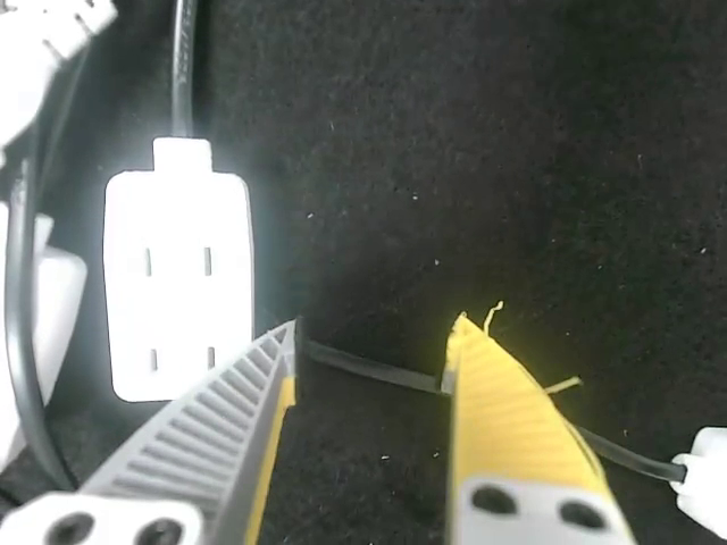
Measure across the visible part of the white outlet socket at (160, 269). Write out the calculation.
Physical size ~ 3.3 cm
Endpoints: (105, 269), (252, 269)
Apparent size = 252 - 105 = 147 px
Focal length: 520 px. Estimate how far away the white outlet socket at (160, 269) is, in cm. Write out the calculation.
Depth = focal length * physical size / apparent size = 520 * 3.3 / 147 = 11.7 cm
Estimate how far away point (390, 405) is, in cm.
14.8
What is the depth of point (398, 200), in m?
0.14
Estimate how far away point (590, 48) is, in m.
0.14
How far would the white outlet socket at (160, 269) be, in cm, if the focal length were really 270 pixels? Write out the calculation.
Depth = focal length * physical size / apparent size = 270 * 3.3 / 147 = 6.1 cm
